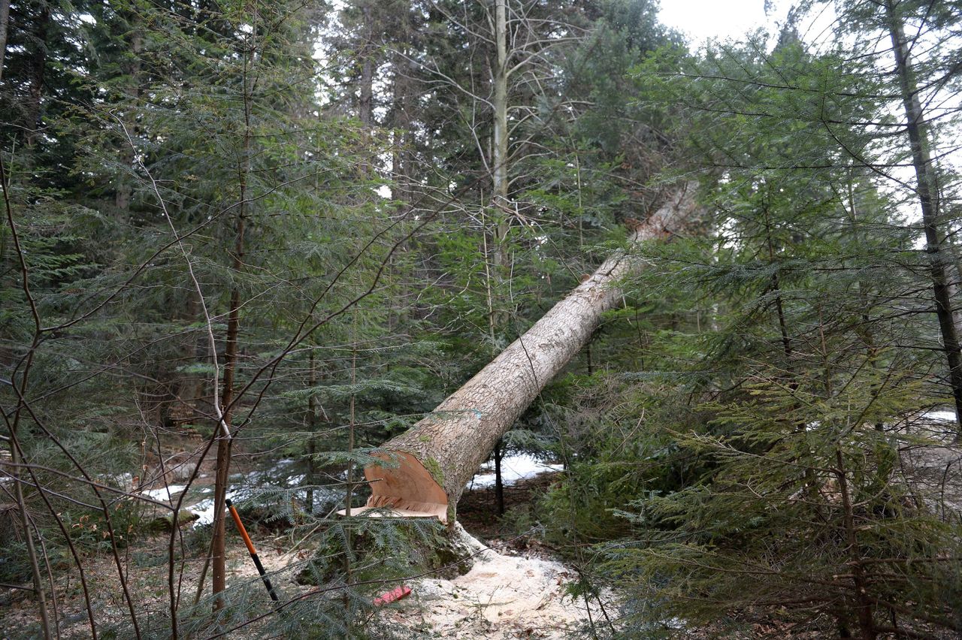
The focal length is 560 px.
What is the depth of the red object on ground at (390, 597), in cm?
331.6
